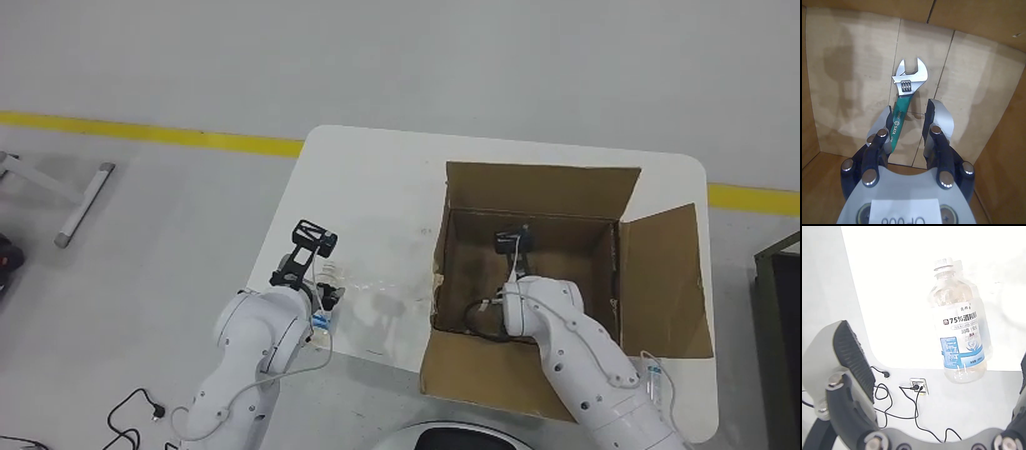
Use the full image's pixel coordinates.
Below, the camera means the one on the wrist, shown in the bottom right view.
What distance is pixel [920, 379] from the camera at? 120.1 cm
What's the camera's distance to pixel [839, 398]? 8.5 cm
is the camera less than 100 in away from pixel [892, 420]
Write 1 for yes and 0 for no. 1
